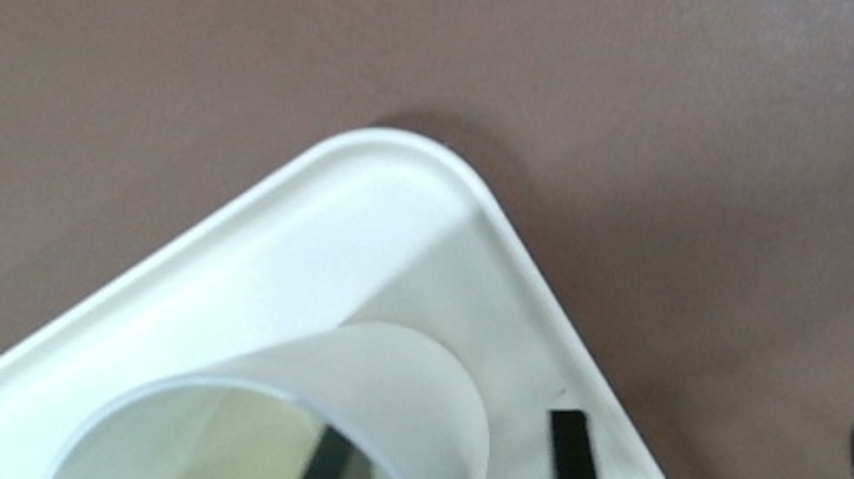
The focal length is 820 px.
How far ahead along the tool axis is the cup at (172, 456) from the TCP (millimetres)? 12 millimetres
